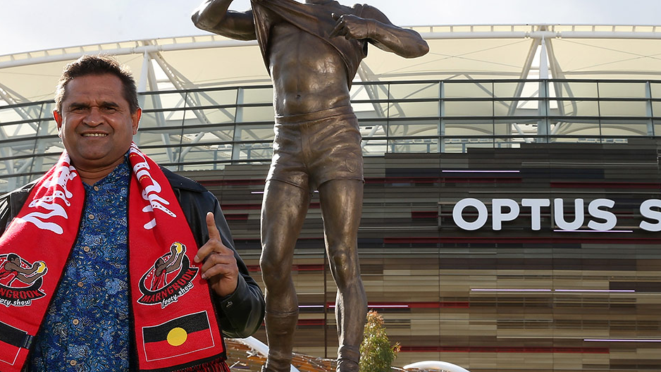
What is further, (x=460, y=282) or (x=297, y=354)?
(x=460, y=282)

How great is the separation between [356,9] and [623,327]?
27062mm

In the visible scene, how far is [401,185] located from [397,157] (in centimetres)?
101

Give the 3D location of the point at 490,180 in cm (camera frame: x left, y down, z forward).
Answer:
(-553, -18, 3233)

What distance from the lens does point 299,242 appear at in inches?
1258

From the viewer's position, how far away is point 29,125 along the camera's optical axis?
38.3 metres

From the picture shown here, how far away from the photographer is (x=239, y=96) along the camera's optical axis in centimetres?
3661

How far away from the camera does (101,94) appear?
330 centimetres

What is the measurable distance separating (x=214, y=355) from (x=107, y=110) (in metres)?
0.96

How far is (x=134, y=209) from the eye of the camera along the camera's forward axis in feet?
10.5

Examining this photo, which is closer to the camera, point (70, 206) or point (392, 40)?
point (70, 206)

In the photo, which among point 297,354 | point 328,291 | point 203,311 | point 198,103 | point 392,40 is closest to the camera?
point 203,311

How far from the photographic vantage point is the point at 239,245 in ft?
108

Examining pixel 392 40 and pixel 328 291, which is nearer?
pixel 392 40

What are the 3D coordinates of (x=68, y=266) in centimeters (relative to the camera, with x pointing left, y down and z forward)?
(86, 26, 311)

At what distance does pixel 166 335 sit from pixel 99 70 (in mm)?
1011

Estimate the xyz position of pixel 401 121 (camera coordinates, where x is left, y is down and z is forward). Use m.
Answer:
(-2.60, -2.37, 34.55)

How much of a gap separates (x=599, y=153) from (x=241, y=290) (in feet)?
101

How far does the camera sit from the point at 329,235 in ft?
20.7

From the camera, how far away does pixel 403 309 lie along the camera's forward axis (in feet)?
104

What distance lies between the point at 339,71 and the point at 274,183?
905 mm

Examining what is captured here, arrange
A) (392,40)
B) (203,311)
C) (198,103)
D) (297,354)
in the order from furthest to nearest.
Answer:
(198,103)
(297,354)
(392,40)
(203,311)

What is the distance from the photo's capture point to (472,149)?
107ft
